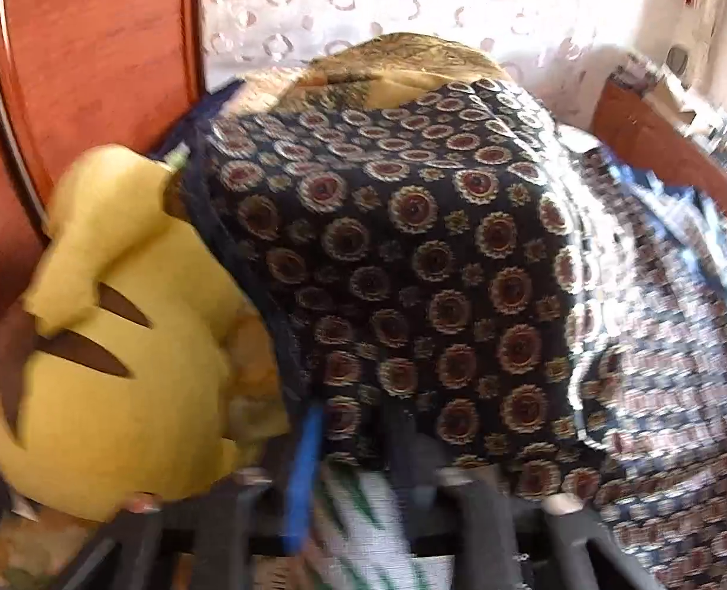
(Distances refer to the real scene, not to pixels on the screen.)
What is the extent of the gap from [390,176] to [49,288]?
0.239 m

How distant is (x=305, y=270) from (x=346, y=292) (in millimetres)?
14

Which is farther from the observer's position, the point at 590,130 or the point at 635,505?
the point at 590,130

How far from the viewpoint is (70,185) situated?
0.775 ft

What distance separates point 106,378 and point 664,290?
0.368m

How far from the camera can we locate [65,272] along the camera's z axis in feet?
0.656

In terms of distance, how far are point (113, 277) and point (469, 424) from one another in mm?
280

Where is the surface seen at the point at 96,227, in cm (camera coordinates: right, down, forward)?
(-21.2, -5.9, 23.3)

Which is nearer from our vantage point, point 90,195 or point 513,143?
point 513,143

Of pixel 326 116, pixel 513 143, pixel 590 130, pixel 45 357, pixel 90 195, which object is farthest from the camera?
pixel 590 130

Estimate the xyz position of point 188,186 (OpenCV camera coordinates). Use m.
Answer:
(-0.058, -0.037, 0.110)

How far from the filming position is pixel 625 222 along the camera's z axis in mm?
207

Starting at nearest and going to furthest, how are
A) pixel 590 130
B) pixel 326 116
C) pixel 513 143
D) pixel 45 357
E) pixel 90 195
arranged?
pixel 513 143, pixel 326 116, pixel 45 357, pixel 90 195, pixel 590 130

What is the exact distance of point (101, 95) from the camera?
48.3 cm

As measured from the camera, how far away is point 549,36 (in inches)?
54.27

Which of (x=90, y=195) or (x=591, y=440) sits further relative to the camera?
(x=90, y=195)

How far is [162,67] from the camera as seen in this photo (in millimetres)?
679

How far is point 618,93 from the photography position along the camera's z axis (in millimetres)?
1451

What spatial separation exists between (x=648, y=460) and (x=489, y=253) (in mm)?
102

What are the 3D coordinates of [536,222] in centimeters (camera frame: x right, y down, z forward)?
(5.1, -2.2, 9.8)

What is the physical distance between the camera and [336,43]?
1536mm

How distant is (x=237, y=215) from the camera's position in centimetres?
10.7

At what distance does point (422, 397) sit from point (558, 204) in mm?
73
